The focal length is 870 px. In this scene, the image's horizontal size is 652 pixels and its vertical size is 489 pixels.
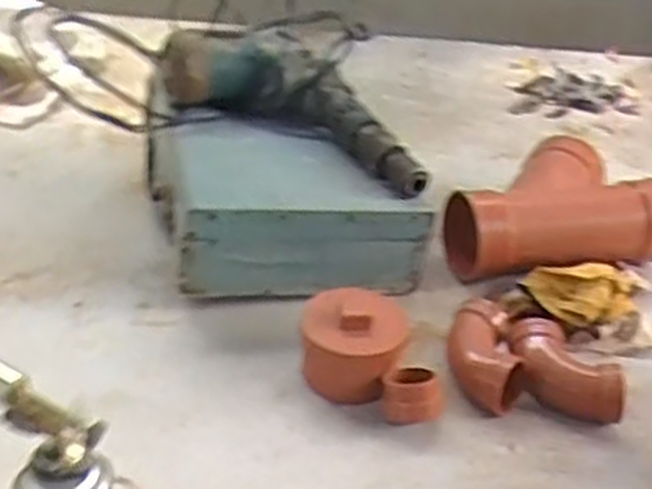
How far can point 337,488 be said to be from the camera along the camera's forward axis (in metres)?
0.797

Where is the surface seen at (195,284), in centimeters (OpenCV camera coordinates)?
(-14.7, 4.5, 98.5)

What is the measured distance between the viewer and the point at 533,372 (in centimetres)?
88.7

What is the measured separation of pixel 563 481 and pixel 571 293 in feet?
0.774

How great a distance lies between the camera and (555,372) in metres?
0.885

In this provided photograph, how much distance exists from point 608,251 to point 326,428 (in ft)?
1.446

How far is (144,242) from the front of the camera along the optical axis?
3.627 ft

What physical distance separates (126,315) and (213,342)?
0.109 metres

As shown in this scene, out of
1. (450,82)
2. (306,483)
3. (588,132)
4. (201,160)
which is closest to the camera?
(306,483)

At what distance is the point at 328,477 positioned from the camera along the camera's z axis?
811 mm

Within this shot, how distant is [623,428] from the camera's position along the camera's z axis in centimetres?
87.6

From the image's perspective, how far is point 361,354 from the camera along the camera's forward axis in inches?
33.60

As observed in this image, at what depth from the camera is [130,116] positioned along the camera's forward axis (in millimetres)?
1265

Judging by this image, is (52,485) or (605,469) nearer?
(52,485)

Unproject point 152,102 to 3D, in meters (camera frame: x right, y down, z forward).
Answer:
(-0.247, -0.202, 1.251)

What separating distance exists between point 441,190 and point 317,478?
1.795 ft

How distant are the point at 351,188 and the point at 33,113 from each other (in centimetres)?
59.2

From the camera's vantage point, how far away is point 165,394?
0.874m

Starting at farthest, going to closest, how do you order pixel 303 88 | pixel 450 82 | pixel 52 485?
pixel 450 82 > pixel 303 88 > pixel 52 485

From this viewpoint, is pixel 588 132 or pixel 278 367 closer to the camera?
pixel 278 367

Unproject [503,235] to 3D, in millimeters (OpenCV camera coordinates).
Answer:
(216, -10, 1054)

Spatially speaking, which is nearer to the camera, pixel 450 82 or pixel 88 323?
pixel 88 323

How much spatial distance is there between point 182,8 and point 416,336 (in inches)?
32.33
